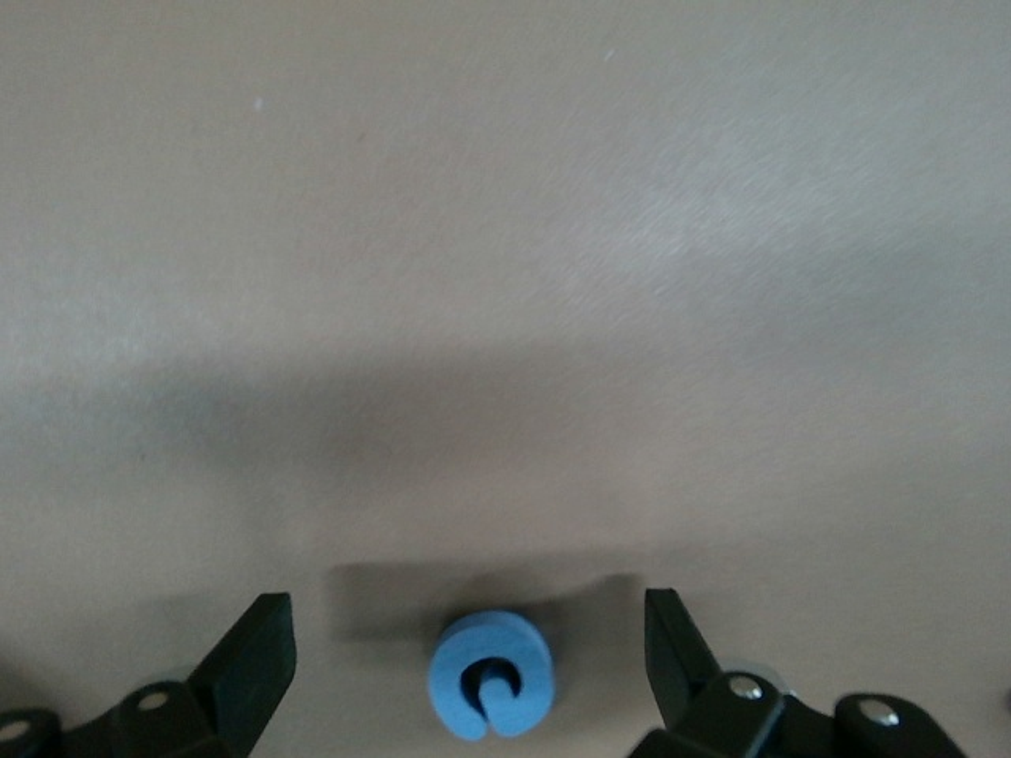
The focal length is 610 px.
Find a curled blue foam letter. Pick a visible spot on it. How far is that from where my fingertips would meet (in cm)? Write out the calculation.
Where the fingertips would meet: at (468, 604), depth ≈ 16.4 cm
Curled blue foam letter: at (490, 671), depth ≈ 15.6 cm
Ahead = object depth - fingertip depth = 15.6 - 16.4 = -0.8 cm
Right of the fingertips ≈ 0.6 cm
Down from the fingertips ≈ 1.5 cm
Distance = √(ahead² + right² + down²) = √((-0.8)² + 0.6² + 1.5²) = 1.8 cm
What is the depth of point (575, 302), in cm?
15.2
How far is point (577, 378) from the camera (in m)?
0.154
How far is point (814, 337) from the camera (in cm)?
15.2
